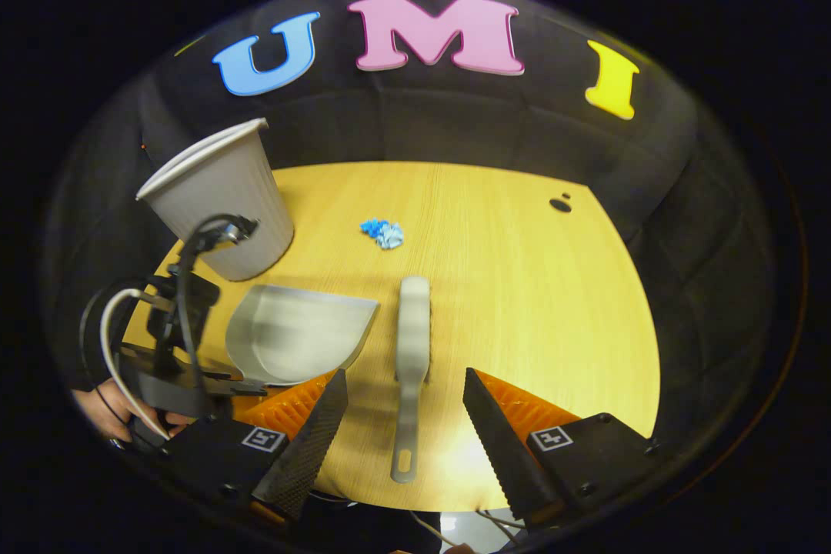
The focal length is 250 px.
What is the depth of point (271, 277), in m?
0.362
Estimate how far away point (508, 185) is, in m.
0.480
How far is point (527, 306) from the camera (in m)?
0.303
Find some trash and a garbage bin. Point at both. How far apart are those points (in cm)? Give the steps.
Trash: pixel (382, 232), depth ≈ 39.1 cm
Garbage bin: pixel (227, 208), depth ≈ 24.1 cm
Gap in the image plane ≈ 18.9 cm
Depth gap = 39.1 − 24.1 = 15.0 cm
Distance = √(gap in the image plane² + depth gap²) = √(18.9² + 15.0²) = 24.1 cm
